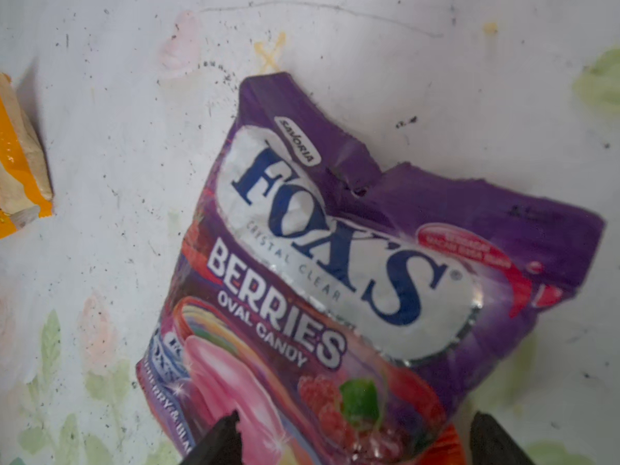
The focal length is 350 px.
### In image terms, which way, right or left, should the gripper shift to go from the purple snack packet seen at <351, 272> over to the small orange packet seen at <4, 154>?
Left.

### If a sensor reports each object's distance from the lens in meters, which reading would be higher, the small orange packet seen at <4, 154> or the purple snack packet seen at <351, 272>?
The small orange packet.

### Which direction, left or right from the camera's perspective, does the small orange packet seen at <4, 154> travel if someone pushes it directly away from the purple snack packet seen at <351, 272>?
Left.

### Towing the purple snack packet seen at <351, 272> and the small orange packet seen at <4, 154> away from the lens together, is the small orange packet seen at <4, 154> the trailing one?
No.

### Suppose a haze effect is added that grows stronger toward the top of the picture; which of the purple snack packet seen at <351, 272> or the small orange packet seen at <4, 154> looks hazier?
The small orange packet.

